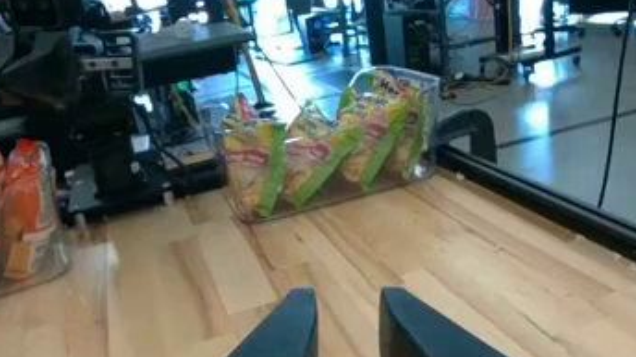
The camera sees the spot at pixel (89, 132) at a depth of 70.9 cm.
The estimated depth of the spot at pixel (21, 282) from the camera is 56.5 cm.
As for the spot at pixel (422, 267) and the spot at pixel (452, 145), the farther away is the spot at pixel (452, 145).
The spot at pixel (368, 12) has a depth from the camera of 461.5 cm.
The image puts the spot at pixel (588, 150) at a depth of 319.3 cm.
